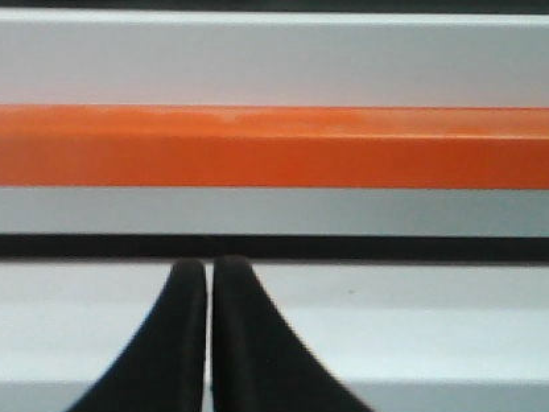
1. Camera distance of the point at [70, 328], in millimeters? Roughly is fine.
252
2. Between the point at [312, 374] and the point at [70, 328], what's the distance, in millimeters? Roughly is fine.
191
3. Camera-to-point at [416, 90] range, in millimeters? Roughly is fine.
248
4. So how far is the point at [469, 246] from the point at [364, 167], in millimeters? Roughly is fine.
85
